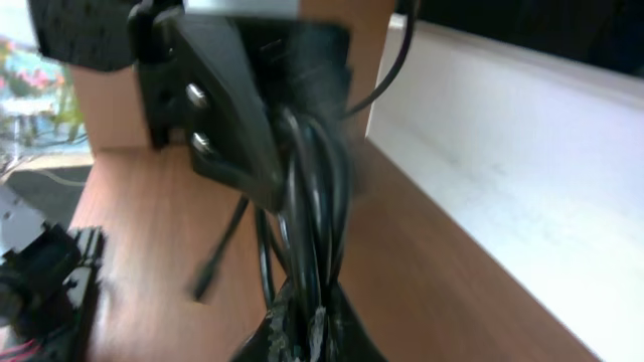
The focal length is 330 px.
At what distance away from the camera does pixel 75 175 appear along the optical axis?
6.601ft

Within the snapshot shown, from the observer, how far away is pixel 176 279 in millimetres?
547

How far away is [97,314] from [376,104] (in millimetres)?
921

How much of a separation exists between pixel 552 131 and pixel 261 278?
0.57 m

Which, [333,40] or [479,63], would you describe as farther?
[479,63]

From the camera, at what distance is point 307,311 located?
3.03 inches

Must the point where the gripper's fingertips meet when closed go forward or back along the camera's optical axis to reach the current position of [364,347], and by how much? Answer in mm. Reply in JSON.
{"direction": "back", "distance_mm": 36}

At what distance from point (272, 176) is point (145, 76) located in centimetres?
8.7

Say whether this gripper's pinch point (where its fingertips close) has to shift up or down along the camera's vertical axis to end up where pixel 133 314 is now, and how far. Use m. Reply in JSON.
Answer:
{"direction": "down", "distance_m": 0.166}

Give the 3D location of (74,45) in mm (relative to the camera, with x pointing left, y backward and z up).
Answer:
(155, -205, 85)

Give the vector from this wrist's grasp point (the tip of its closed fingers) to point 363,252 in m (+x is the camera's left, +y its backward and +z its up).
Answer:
(-0.090, -0.567, -0.114)

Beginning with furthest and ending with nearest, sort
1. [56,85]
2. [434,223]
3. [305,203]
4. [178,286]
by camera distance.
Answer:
[56,85], [434,223], [178,286], [305,203]

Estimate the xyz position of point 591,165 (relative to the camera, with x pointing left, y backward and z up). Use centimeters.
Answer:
(-43.2, -51.5, 2.2)

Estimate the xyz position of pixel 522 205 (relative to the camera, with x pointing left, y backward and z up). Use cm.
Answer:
(-39.3, -62.8, -5.1)

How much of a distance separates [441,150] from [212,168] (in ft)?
2.55

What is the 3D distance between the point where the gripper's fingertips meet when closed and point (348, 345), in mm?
36

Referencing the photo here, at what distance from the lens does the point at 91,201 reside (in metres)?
0.68

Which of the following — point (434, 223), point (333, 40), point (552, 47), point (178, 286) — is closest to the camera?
point (333, 40)

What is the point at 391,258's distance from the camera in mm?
658

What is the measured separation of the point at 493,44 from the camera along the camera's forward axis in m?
0.69

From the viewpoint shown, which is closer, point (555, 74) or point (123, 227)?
point (555, 74)

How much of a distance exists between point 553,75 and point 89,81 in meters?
1.00

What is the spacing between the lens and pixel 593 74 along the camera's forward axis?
51.5 cm

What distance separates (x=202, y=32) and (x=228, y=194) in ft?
2.23

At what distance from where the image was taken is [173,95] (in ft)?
0.49

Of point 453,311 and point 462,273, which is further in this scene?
point 462,273

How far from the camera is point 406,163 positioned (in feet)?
3.15
